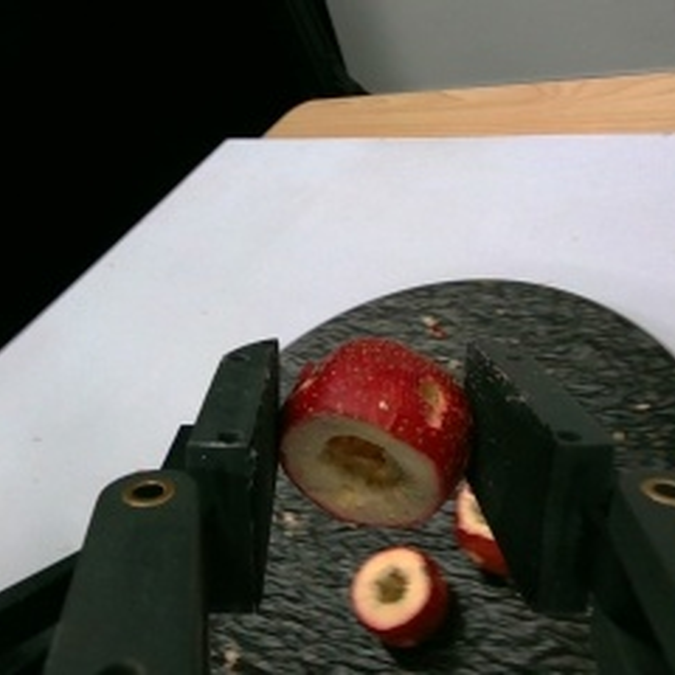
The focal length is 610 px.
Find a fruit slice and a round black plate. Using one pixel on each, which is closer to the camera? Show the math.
Fruit slice: at (375, 409), depth ≈ 9.1 cm
Round black plate: at (628, 381), depth ≈ 21.0 cm
Compare the depths: 9.1 < 21.0
Closer to the camera: fruit slice
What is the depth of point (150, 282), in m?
0.48
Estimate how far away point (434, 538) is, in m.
0.21
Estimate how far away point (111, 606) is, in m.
0.05
